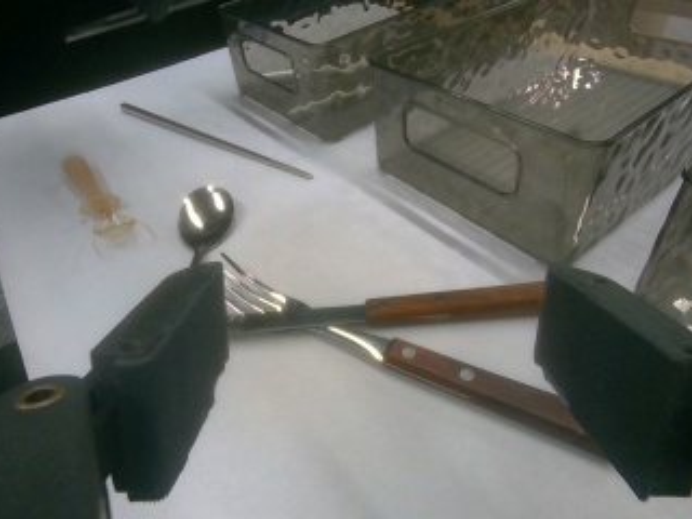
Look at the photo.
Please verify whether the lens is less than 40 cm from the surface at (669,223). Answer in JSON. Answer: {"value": true}
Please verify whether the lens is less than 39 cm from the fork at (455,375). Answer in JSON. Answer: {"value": true}
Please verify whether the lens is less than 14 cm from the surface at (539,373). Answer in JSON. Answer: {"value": false}
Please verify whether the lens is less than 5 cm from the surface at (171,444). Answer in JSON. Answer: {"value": false}
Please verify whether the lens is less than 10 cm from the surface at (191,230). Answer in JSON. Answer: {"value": false}
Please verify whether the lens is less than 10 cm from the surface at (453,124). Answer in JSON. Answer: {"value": false}
